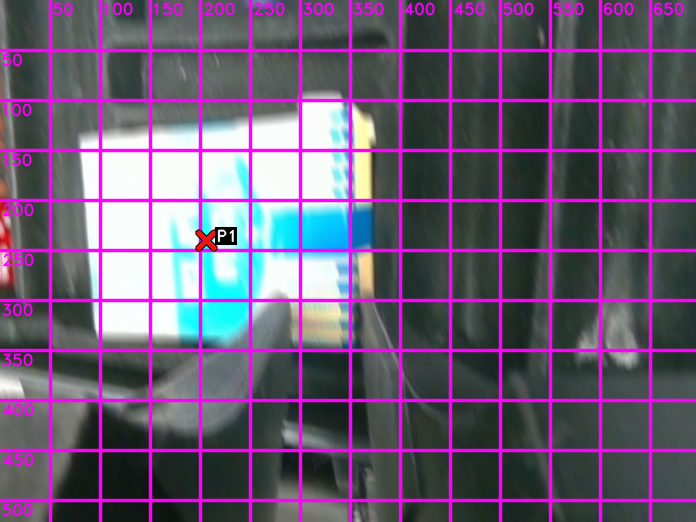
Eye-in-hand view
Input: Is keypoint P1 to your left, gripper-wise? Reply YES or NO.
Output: YES
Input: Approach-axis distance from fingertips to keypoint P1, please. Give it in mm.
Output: 17 mm
